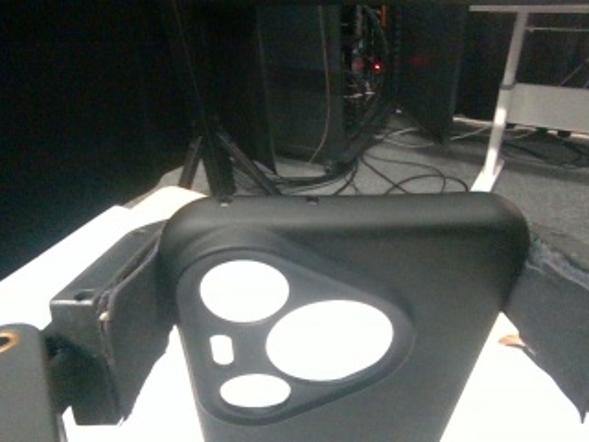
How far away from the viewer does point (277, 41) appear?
1.41 meters

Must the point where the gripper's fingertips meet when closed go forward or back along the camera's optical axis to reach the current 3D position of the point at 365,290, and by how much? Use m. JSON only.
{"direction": "back", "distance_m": 0.029}

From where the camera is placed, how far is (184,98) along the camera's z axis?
4.852 ft

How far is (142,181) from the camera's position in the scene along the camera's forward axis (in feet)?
4.81

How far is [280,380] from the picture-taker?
0.314 feet

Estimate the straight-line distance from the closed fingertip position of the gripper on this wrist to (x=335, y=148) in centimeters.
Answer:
158.1

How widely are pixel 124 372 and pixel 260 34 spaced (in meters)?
1.48

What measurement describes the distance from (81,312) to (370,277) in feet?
0.17

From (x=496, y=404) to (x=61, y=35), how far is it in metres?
1.28

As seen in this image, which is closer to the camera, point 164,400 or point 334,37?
point 164,400

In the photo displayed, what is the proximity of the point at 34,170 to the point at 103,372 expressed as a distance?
4.089 ft

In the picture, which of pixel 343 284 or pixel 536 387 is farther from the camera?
pixel 536 387

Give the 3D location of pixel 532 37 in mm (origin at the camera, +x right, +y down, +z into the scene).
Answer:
(892, -686, 1474)

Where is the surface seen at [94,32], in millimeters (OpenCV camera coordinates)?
(-581, -550, 1163)

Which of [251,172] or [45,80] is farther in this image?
[251,172]

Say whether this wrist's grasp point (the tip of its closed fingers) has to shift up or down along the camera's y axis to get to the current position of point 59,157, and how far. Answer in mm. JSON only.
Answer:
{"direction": "up", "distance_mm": 189}

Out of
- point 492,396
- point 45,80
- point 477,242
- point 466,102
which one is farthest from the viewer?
point 466,102

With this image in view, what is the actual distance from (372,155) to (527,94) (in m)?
0.68

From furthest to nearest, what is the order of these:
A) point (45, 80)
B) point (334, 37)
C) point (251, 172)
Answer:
point (251, 172) → point (334, 37) → point (45, 80)

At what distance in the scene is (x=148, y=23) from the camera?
4.277 feet

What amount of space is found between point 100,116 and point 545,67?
1619 millimetres

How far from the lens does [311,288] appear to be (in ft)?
0.27

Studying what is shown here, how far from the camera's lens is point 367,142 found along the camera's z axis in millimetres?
1891

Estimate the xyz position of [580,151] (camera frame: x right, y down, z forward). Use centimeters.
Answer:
(124.4, -30.0, 171.0)

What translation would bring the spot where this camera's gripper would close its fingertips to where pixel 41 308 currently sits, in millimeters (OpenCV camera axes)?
(-289, 90, 330)

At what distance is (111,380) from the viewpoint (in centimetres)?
6.9

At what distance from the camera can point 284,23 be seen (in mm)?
1349
